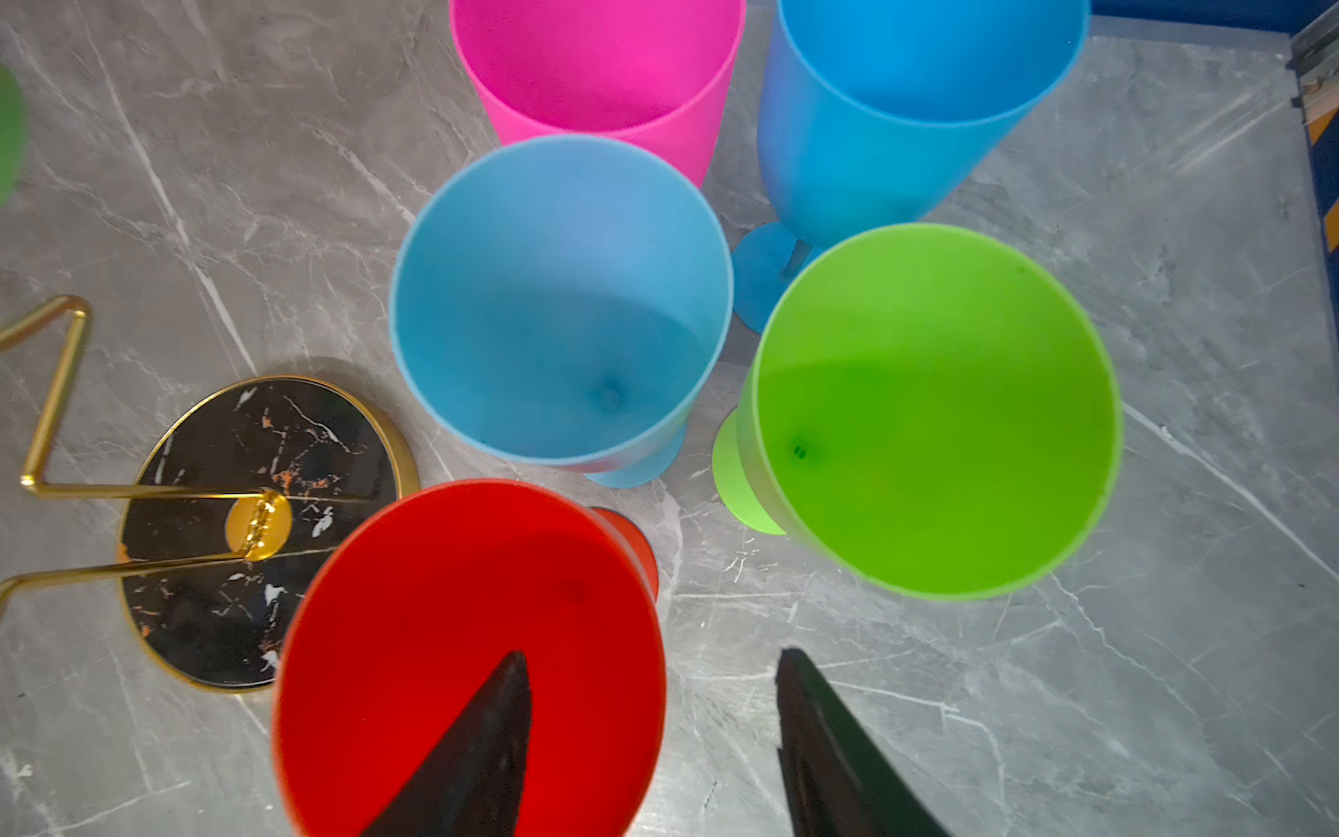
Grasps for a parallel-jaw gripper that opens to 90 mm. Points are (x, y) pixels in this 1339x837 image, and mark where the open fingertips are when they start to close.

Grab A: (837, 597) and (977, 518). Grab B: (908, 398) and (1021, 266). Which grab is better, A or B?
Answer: B

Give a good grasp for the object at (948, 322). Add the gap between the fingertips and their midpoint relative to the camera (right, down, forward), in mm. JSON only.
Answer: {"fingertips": [[787, 275], [826, 600]], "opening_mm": 90, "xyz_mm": [44, 6, 138]}

